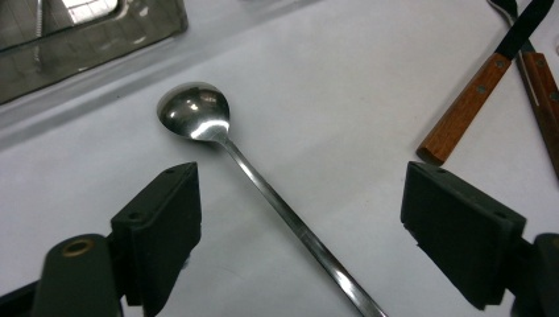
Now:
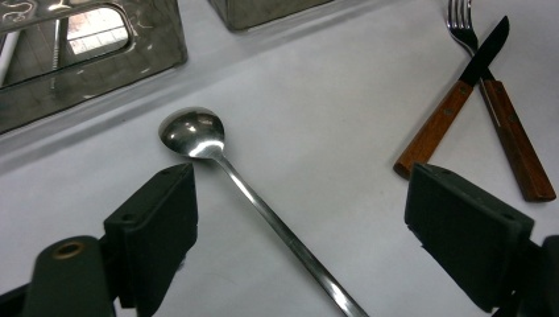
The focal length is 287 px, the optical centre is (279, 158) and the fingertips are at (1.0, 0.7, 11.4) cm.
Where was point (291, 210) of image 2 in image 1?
[303, 198]
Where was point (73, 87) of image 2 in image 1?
[60, 59]
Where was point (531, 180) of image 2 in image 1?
out of view
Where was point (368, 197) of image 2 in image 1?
[387, 184]
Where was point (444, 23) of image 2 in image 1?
out of view
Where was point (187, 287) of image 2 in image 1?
[193, 280]
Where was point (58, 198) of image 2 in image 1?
[50, 184]
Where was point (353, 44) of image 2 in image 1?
[374, 10]
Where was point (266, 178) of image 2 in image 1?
[276, 163]
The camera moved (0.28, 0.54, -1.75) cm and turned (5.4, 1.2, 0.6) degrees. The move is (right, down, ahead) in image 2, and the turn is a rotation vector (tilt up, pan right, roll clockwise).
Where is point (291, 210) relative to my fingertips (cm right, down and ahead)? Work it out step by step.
In image 1: (303, 198)
Lens distortion: small
With the camera's turn undone = (303, 198) rotated by (-5.4, -1.2, -0.6) degrees = (298, 226)
Shift in y = 226 - 210 = 16 px
Pixels from centre = 226 - 158 = 68 px
Depth = (focal length × move down - pixels from centre × move ahead) / shift = (287 × 0.54 - 68 × (-1.75)) / 16 = (154.98 - (-119)) / 16 = 273.98 / 16 = 17.1 cm
Right of the camera = (x - centre x) × depth / focal length = (291 - 279) × 17.1 / 287 = 0.7 cm
Down from the camera = (y - centre y) × depth / focal length = (210 - 158) × 17.1 / 287 = 3.1 cm
Offset = (right, down, depth) - fingertips = (0.7, 3.1, 17.1) - (1.0, 0.7, 11.4) = (-0.3, 2.4, 5.7) cm
Is that point where the fingertips would close? no
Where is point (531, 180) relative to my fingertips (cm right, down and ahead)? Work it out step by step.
In image 1: out of view, so can't triangulate
Depth by eye ≈ 18.7 cm
Right of the camera ≈ 16.6 cm
Down from the camera ≈ 1.4 cm
Offset = (right, down, depth) - fingertips = (16.6, 1.4, 18.7) - (1.0, 0.7, 11.4) = (15.6, 0.7, 7.3) cm
Is that point where the fingertips would close? no
